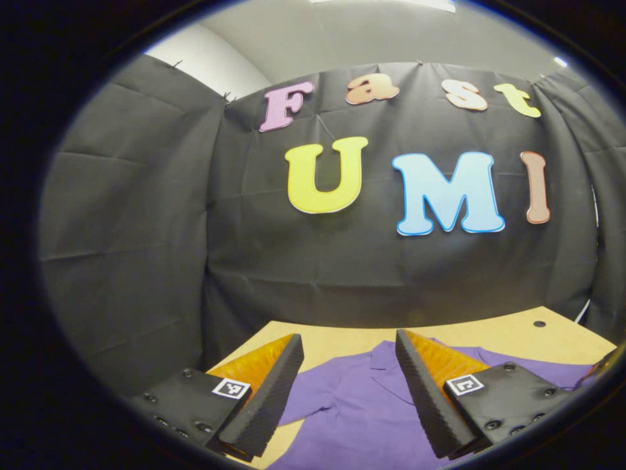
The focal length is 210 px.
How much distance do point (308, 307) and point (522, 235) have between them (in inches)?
36.30

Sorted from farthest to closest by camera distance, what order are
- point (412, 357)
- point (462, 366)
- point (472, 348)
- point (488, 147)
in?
point (488, 147) > point (472, 348) > point (412, 357) > point (462, 366)

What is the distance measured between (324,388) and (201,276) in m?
0.96

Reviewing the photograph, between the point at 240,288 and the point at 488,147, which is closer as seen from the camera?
the point at 488,147

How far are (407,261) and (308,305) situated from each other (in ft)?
1.43

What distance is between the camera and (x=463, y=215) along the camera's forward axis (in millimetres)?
585

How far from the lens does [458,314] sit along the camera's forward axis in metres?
0.58

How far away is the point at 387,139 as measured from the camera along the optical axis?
2.434ft

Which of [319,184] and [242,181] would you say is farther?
[242,181]

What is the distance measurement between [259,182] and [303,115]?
1.546 feet

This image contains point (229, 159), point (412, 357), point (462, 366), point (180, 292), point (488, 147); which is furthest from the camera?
point (229, 159)

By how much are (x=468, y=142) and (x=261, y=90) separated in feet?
4.58

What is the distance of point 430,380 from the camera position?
0.207 ft

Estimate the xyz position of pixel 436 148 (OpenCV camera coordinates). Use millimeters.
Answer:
(467, -396, 647)

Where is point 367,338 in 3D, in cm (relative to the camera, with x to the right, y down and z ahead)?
(17.0, 39.7, 60.5)

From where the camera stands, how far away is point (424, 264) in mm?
634

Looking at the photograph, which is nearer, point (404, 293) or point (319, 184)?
point (404, 293)

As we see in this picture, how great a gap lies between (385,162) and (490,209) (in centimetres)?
45.6

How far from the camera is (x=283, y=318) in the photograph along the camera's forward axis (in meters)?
0.85

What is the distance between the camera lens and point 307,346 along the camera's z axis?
58.6 cm

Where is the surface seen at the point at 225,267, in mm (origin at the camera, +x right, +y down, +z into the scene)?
(-459, 184, 1011)

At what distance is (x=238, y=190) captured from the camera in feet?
3.42

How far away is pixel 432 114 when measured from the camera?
65.7 centimetres
